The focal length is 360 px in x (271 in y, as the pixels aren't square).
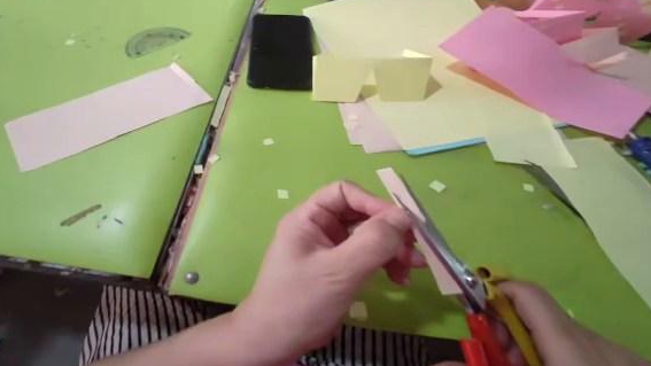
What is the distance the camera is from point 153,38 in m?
0.38

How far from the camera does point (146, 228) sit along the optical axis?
29.6cm

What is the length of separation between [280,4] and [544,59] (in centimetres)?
33.0

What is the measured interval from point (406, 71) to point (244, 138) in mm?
193

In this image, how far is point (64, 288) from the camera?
3.282 feet

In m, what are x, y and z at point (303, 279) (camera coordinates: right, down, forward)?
(-0.014, 0.062, 0.210)

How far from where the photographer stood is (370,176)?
0.36 m

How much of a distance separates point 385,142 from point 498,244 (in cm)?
13.4

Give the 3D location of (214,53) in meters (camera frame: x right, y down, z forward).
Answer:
(-0.128, -0.200, 0.388)

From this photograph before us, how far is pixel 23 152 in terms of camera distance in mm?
299

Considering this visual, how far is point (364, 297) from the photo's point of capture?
1.041 ft

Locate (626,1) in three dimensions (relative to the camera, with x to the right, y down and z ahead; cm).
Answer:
(38.6, -31.1, 49.4)

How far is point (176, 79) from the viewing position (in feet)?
1.14

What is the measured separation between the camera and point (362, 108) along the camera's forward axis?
390 mm

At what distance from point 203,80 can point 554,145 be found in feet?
1.18

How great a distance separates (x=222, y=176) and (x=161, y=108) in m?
0.11

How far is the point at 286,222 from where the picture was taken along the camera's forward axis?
8.93 inches
